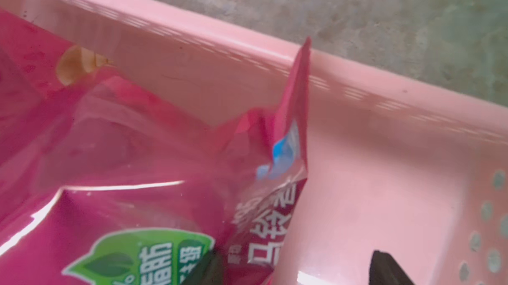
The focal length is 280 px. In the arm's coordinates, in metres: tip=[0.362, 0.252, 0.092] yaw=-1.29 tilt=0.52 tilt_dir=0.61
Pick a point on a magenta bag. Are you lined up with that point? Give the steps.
Magenta bag: at (61, 208)
Spot straight below the gripper: (320, 199)
Gap right in the image ≈ -0.053 m
Gap up in the image ≈ 0.026 m (measured parallel to the ground, though from here the point appears below the landing spot)
Image right, in the arm's axes = (cos(yaw), sin(yaw)) = (cos(-1.29), sin(-1.29)) = (0.277, -0.961)
Image up, in the arm's axes = (-sin(yaw), cos(yaw)) = (0.961, 0.277)
Move = gap right × image right + gap up × image up = -0.053 × (0.277, -0.961) + 0.026 × (0.961, 0.277) = (0.010, 0.058) m
New position = tip + move = (0.362, 0.252) + (0.010, 0.058) = (0.372, 0.310) m
Distance to move = √(0.010² + 0.058²) = 0.059 m
Lined up (within 0.02 m)? 0.059 ≥ 0.02, so no
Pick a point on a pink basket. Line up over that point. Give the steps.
Pink basket: at (439, 151)
Spot straight below the gripper: (320, 199)
Gap right in the image ≈ 0.066 m
Gap up in the image ≈ 0.028 m
Image right, in the arm's axes = (cos(yaw), sin(yaw)) = (cos(-1.29), sin(-1.29)) = (0.277, -0.961)
Image up, in the arm's axes = (-sin(yaw), cos(yaw)) = (0.961, 0.277)
Move = gap right × image right + gap up × image up = 0.066 × (0.277, -0.961) + 0.028 × (0.961, 0.277) = (0.045, -0.056) m
New position = tip + move = (0.362, 0.252) + (0.045, -0.056) = (0.407, 0.196) m
Distance to move = √(0.045² + (-0.056)²) = 0.072 m
Lined up already (within 0.02 m)? 0.072 ≥ 0.02, so no
